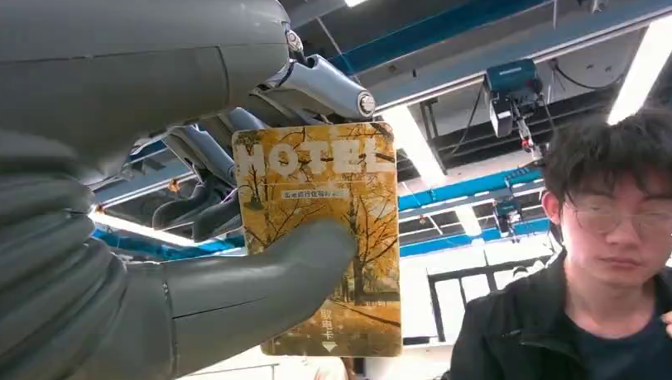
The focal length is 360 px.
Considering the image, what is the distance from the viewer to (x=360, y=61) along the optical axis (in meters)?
2.134

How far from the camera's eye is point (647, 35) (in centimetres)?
190.4

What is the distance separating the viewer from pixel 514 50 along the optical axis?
2073mm

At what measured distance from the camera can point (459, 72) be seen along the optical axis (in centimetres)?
219.7

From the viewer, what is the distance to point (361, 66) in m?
2.123

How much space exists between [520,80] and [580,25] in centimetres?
54.0

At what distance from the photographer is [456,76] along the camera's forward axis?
219.6 cm

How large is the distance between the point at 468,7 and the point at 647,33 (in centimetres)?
101.1

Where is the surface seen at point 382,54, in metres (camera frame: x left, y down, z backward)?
(-0.276, -0.796, -2.072)

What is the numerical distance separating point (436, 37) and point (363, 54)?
43.9 cm

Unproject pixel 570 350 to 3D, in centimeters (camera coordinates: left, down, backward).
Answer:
(-32.5, 22.3, -47.6)

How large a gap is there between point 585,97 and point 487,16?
4.889 feet

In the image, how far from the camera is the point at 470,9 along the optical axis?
1896 mm

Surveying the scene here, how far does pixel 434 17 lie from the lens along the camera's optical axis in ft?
6.529
